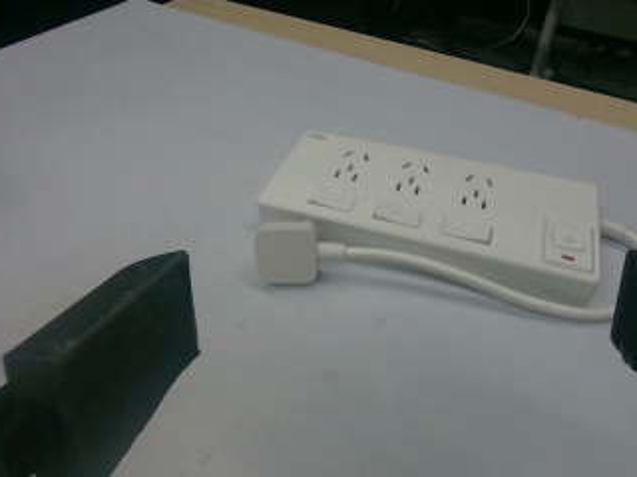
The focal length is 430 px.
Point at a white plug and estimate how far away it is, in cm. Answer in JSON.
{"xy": [283, 251], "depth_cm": 25.4}
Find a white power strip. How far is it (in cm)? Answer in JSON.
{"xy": [432, 211], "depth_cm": 27.5}
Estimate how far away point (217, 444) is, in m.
0.21
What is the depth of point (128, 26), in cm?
54.7
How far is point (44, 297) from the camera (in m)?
0.27
